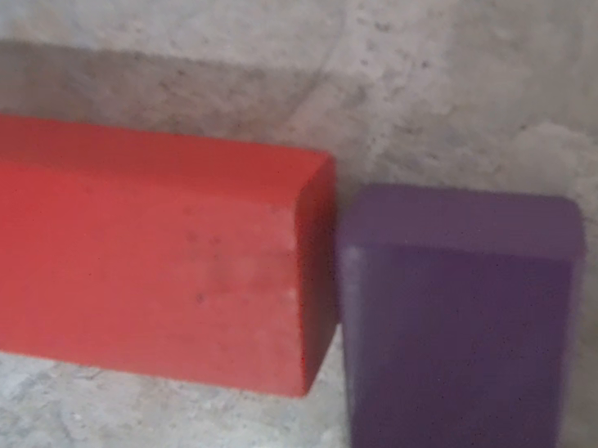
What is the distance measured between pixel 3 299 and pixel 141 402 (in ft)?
0.126

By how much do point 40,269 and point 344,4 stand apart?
5.3 centimetres

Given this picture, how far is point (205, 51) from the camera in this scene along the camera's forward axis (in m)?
0.082

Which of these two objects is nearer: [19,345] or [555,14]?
[555,14]

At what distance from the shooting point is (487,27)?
65 mm

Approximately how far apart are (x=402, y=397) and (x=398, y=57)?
0.043 metres

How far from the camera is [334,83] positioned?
0.251 feet

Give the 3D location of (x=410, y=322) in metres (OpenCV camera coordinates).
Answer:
(0.014, 0.012, 0.070)

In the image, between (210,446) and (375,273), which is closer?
(375,273)

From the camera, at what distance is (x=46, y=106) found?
9.6 cm

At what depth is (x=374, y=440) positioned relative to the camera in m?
0.081

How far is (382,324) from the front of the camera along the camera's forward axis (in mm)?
72

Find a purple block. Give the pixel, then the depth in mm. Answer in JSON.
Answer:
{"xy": [463, 360], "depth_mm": 70}

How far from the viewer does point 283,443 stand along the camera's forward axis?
0.114 m

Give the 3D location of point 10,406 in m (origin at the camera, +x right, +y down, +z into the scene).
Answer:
(-0.055, 0.033, 0.136)

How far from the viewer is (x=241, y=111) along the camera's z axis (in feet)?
0.275

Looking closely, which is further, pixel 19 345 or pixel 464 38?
pixel 19 345

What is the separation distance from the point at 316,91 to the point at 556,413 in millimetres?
52
